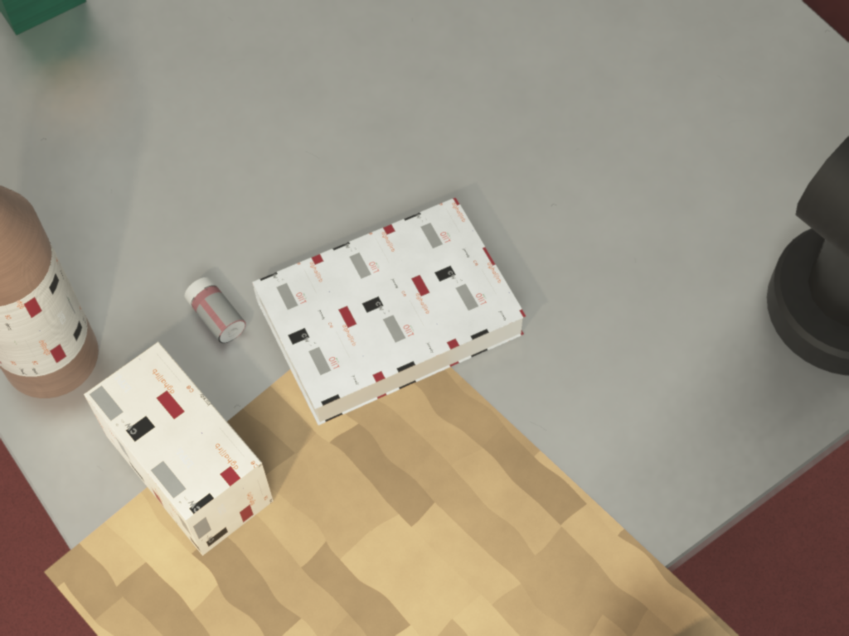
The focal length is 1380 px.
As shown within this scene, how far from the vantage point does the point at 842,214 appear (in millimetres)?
962

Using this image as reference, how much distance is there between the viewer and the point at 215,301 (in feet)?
3.59

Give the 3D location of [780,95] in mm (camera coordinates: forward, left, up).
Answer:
(1215, -313, 196)

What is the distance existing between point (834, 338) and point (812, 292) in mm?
41

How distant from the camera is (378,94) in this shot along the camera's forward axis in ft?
4.00

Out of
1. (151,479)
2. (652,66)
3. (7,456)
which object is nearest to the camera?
(151,479)

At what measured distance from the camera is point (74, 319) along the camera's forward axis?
3.387ft

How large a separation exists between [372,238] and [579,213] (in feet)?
0.59

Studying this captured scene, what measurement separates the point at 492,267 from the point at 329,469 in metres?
0.21

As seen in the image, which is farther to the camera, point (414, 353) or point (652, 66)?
point (652, 66)

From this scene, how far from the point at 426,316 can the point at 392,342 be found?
3.5 cm

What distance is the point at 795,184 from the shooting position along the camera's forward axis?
1172 mm

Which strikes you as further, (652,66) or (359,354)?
(652,66)

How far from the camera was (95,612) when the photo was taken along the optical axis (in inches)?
39.47

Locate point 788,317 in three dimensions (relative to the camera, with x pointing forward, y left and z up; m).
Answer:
(1.074, -0.283, 0.000)

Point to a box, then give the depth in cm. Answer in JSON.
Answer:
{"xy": [181, 447], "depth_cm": 97.8}

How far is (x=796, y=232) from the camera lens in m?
1.15

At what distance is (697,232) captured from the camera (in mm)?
1150
